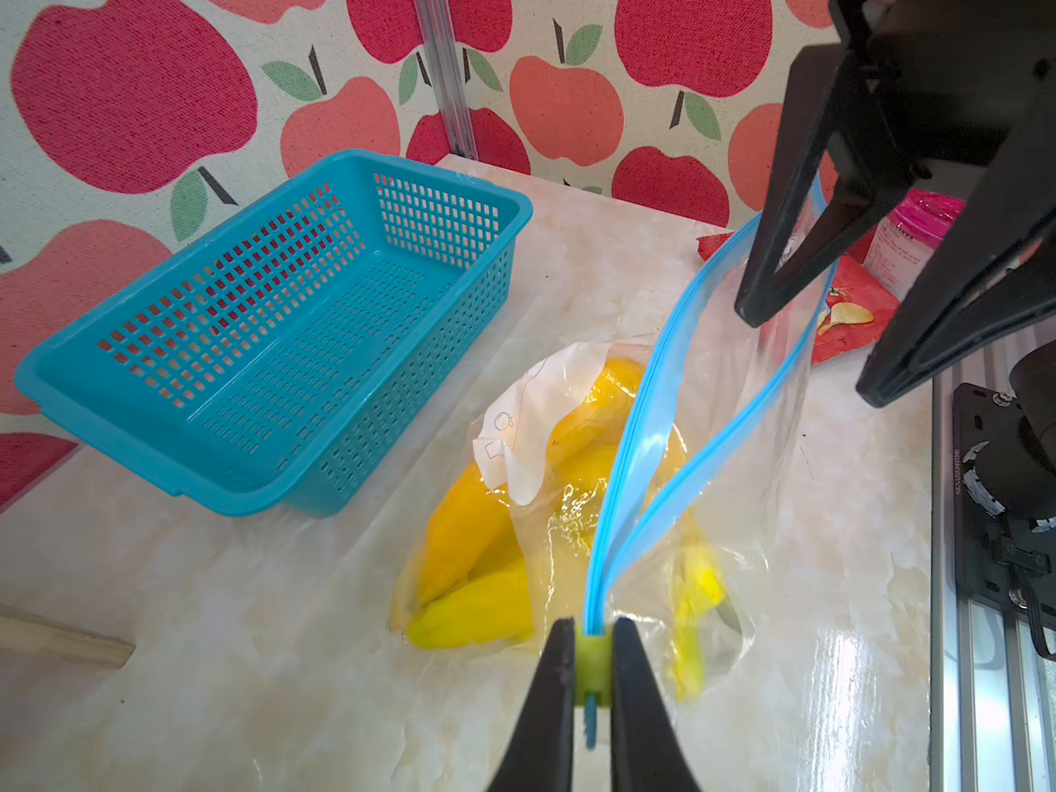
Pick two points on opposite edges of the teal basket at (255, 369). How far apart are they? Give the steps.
True span: about 36.4 cm
Opposite edges: (147, 480), (398, 158)
Span in the image = sqrt((398 - 147)^2 + (480 - 158)^2) = 408 px
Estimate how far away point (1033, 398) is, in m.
0.293
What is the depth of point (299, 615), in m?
0.324
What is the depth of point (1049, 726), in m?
0.283
